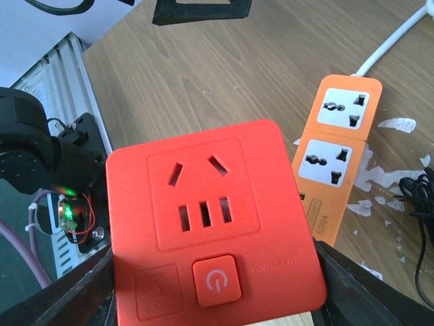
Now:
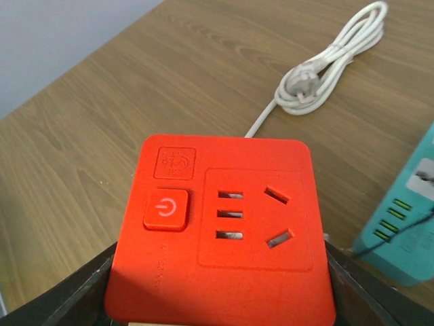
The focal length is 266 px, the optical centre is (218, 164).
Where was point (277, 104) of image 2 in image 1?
[426, 14]
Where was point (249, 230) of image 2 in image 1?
moved
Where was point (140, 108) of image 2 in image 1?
[249, 15]
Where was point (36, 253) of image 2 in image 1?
hidden
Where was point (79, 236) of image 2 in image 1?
hidden
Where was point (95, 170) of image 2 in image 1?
[199, 79]
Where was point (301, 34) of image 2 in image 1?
out of view
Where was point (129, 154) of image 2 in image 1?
[233, 66]
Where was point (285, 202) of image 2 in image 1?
moved
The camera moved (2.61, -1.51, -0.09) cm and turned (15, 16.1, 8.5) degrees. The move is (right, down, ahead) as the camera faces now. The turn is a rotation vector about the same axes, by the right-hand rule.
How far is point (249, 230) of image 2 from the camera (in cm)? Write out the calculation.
Same point in image 1: it moved, so can't triangulate
Depth by eye ≈ 7.5 cm
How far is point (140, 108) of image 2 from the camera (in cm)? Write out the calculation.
Same point in image 1: (249, 15)
Lens distortion: small
Without the rotation = (249, 15) rotated by (-15, -16.1, -8.5) degrees = (159, 98)
Shift in x = 159 - 140 = 19 px
Pixels from centre = 159 - 218 = -59 px
Depth = (focal length × move right - pixels from centre × move ahead) / shift = (266 × 2.61 - (-59) × (-0.09)) / 19 = (694.26 - 5.31) / 19 = 688.95 / 19 = 36.3 cm
